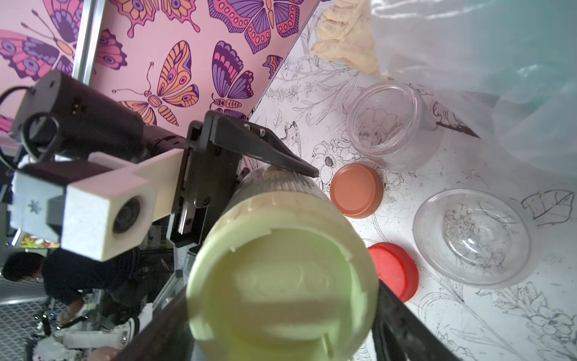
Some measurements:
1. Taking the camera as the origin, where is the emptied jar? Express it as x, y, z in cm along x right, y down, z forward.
11.9, -4.5, 21.8
